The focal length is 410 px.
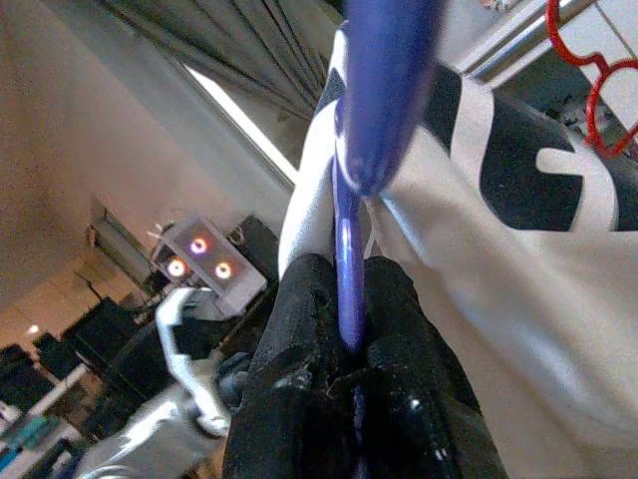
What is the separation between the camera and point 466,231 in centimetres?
10.1

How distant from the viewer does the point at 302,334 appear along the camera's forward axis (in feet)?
0.210

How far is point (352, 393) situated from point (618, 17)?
0.773 meters

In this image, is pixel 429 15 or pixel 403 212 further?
pixel 403 212

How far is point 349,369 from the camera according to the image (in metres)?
0.066

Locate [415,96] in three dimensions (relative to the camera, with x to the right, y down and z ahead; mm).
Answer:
(14, -20, 60)

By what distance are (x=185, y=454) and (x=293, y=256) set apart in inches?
12.59

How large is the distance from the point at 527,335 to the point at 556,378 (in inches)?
0.50

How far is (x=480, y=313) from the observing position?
0.333 ft

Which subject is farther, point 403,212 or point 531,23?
point 531,23

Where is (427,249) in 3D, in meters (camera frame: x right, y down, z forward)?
(0.026, 0.005, 0.100)

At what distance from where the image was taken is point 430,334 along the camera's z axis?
66mm

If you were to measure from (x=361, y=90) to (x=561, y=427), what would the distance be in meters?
0.101

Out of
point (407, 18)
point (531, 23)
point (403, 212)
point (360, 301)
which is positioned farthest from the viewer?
point (531, 23)

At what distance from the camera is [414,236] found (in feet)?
0.326

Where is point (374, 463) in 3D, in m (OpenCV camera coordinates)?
(0.007, 0.035, 0.059)

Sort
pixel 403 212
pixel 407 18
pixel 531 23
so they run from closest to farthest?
pixel 407 18 < pixel 403 212 < pixel 531 23

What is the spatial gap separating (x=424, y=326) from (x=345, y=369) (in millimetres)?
15

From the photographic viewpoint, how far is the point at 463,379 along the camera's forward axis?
0.063 metres

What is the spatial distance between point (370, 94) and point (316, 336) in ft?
0.128

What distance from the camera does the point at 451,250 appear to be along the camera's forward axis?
101mm

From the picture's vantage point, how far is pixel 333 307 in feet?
0.234

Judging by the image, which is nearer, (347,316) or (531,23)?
(347,316)
